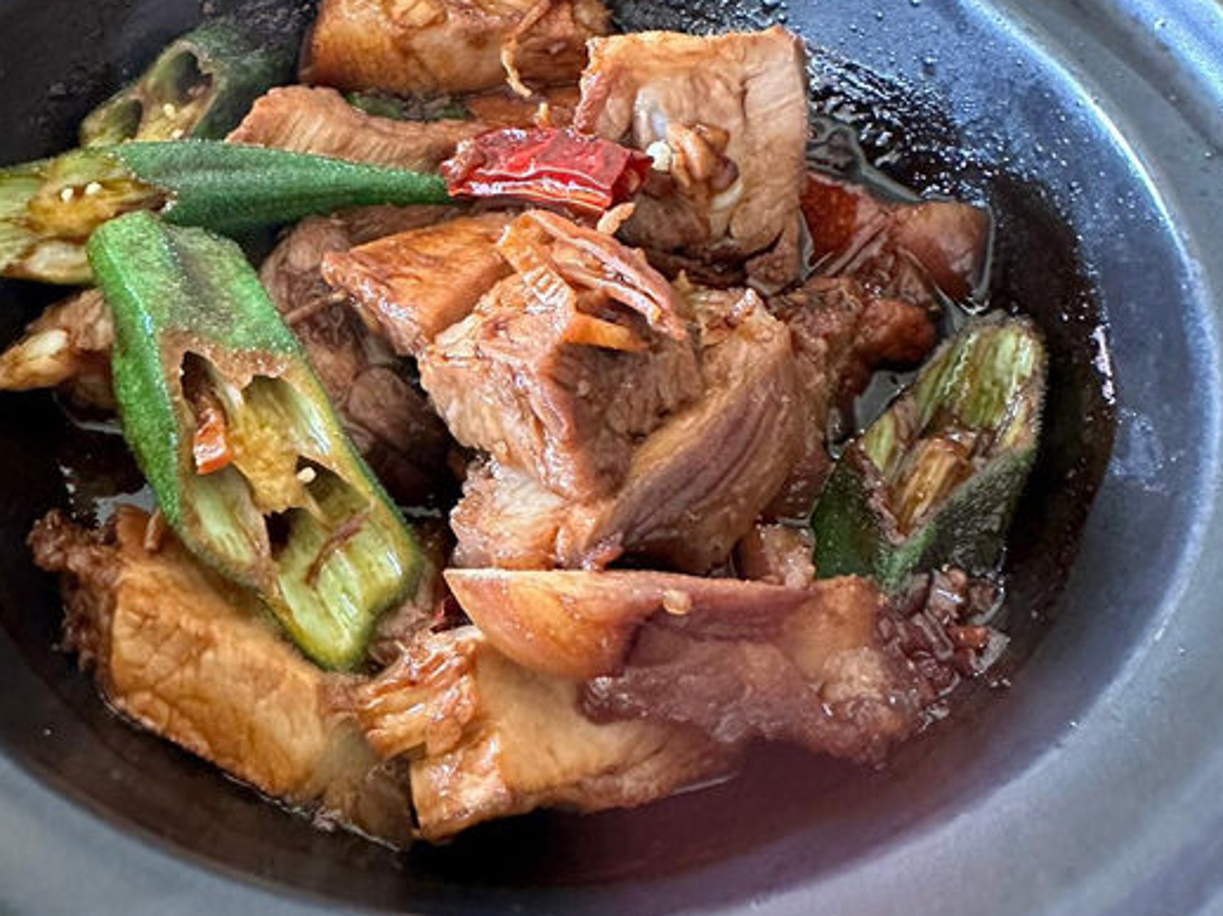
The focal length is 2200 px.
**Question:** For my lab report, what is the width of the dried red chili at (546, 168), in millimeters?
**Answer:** I'd estimate 10 millimeters.

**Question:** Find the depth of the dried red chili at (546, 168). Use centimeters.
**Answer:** About 28.6 centimeters.

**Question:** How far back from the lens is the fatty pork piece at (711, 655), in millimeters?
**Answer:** Somewhere near 246 millimeters.

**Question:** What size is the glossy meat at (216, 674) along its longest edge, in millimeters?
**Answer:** It's 56 millimeters long.

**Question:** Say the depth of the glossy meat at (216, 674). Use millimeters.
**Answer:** About 255 millimeters.

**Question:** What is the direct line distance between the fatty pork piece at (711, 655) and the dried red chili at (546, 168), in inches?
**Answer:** My estimate is 2.8 inches.

